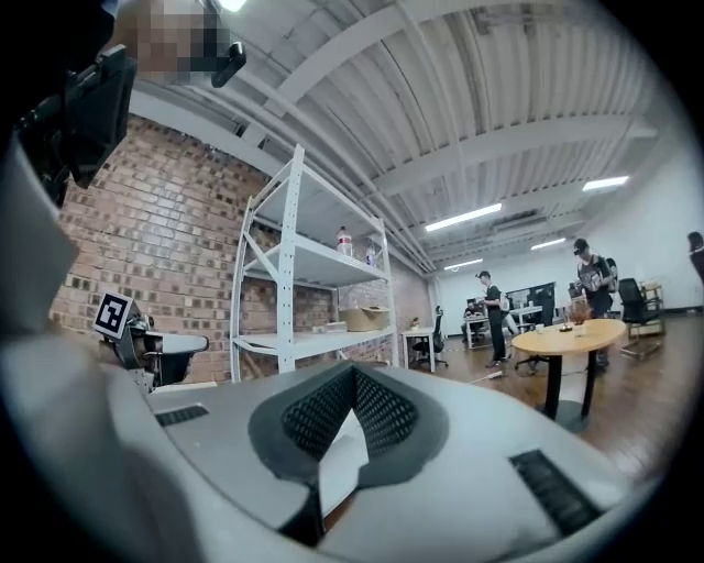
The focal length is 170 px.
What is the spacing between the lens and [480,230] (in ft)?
11.491

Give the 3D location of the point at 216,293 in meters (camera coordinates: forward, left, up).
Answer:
(0.835, 0.823, -0.092)

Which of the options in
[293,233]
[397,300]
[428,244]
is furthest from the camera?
[428,244]

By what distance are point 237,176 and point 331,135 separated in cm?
112.7

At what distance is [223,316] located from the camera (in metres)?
0.847

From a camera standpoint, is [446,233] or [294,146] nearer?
[294,146]

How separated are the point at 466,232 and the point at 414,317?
2.537m

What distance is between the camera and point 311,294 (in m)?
1.479

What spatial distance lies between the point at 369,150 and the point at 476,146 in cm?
130.8

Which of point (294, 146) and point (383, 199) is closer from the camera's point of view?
point (294, 146)

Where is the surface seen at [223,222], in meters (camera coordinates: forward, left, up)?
(0.928, 0.871, 0.375)

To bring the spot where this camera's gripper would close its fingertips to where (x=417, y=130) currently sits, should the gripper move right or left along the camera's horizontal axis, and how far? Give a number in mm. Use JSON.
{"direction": "right", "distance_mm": 737}

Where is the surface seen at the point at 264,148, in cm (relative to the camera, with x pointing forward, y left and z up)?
(139.5, 94.7, 139.3)

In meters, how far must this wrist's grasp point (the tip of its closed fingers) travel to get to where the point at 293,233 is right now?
0.604

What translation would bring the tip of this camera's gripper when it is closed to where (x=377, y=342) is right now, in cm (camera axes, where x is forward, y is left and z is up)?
(215.2, -37.1, -87.1)

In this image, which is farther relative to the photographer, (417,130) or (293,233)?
(417,130)

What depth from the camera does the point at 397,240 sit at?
3293mm

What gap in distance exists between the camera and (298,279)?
1316 mm

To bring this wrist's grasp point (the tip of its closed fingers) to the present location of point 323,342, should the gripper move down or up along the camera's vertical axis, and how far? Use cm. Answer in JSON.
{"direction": "down", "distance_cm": 20.9}

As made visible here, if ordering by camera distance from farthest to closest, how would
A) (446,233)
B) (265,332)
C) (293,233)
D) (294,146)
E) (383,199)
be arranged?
(446,233), (383,199), (294,146), (265,332), (293,233)

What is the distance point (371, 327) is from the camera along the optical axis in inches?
38.63

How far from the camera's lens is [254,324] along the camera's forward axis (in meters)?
1.002

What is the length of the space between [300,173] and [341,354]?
149.3 cm

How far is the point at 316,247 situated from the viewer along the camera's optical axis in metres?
0.710

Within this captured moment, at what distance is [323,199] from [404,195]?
203.2 cm

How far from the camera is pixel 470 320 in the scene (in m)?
3.919

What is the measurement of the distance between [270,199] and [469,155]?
2157 millimetres
